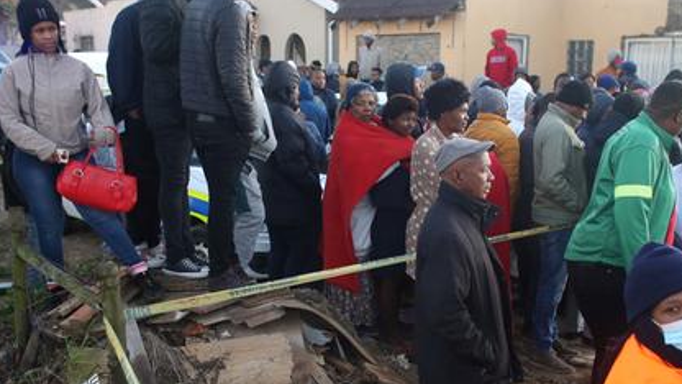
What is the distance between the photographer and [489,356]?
9.79ft

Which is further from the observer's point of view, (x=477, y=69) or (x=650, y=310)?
(x=477, y=69)

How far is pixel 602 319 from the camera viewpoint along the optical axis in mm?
4096

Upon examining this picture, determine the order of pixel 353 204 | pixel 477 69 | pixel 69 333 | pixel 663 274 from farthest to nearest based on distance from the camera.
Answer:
pixel 477 69 → pixel 353 204 → pixel 69 333 → pixel 663 274

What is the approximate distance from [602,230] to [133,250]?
299 cm

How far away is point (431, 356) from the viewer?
3014 millimetres

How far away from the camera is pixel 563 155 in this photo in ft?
16.2

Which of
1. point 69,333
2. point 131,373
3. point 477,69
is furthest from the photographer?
point 477,69

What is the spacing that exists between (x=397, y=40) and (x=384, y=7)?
79cm

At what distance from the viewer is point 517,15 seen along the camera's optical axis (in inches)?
643

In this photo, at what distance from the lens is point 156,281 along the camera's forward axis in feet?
16.1

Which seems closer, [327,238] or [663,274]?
[663,274]

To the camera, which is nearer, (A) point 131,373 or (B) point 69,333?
(A) point 131,373

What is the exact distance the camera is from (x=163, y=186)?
15.9 ft

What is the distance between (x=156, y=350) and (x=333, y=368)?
3.79ft

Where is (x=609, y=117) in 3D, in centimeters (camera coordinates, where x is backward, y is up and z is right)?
(-501, 54, 196)

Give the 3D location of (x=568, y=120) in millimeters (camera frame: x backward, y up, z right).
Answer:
(-5056, 522, 1672)

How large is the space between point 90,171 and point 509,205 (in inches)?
118

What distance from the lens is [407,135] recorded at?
5.10m

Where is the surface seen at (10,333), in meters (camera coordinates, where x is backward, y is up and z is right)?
(-4.65, -0.95, -2.18)

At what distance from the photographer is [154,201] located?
562cm

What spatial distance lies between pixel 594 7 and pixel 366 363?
47.1 feet

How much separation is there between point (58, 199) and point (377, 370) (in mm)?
2380
